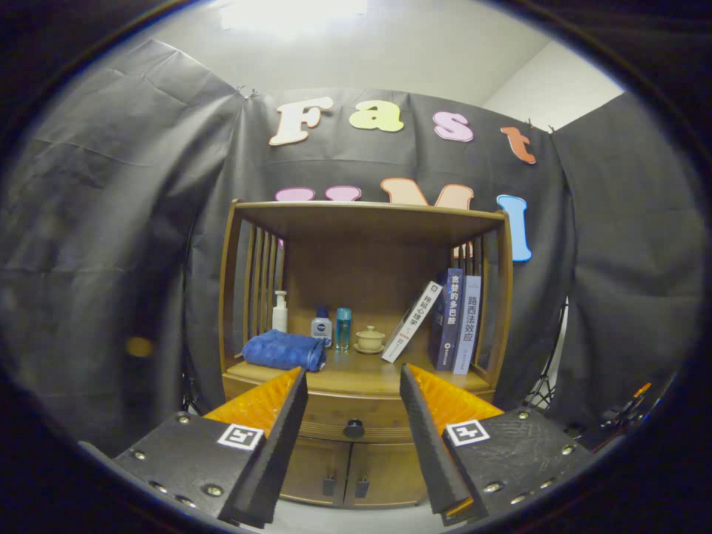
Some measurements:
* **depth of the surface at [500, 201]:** 0.86 m
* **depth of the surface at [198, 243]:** 0.74 m
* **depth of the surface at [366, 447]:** 0.34 m
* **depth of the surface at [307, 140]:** 0.92 m
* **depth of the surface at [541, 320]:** 0.81 m
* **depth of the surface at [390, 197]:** 0.86 m
